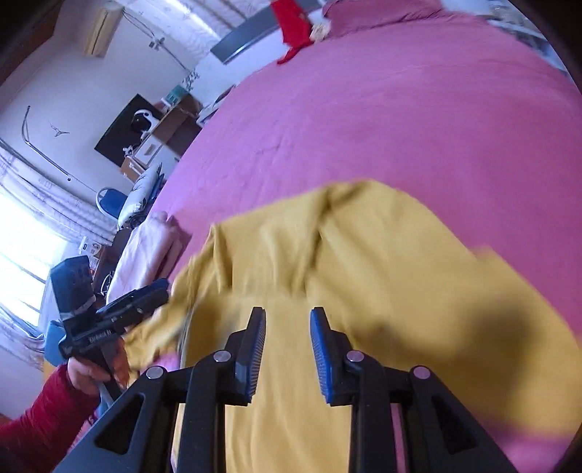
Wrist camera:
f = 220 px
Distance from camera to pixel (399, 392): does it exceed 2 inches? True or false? True.
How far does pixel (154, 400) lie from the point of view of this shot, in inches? ~2.2 inches.
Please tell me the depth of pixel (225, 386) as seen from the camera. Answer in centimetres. ~7.1 centimetres.
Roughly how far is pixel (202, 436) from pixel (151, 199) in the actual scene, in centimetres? ~177.1 centimetres.
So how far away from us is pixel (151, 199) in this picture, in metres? ~1.432 metres.
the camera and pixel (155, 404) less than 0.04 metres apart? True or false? False.
